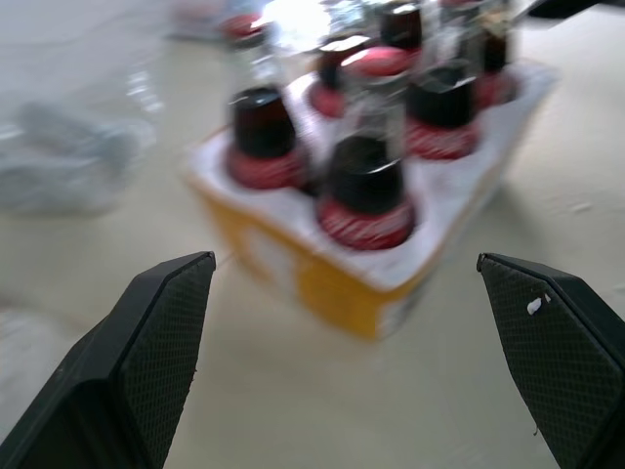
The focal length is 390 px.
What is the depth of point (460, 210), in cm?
21.7
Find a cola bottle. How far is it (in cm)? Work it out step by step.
Position in the image: (365, 205)
Opposite edges: (366, 50), (366, 249)
Apparent span = 249 - 50 = 199 px
Real span ≈ 9.5 cm
Depth = focal length · real span / apparent span = 390 · 9.5 / 199 = 18.6 cm
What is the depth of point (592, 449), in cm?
6.2
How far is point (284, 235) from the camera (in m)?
0.21
